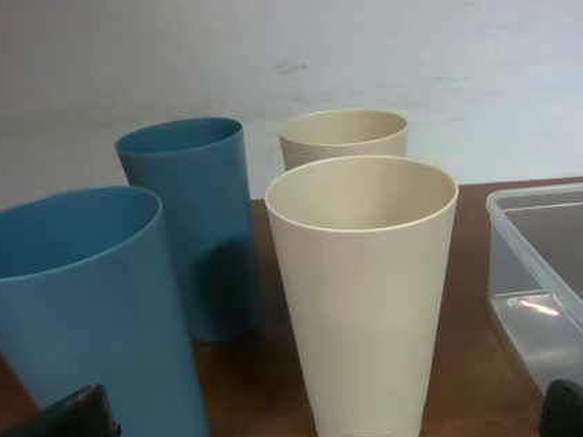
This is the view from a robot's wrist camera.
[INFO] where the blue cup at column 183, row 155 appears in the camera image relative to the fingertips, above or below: above
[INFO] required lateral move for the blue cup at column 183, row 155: left
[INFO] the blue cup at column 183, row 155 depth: 28.2 centimeters
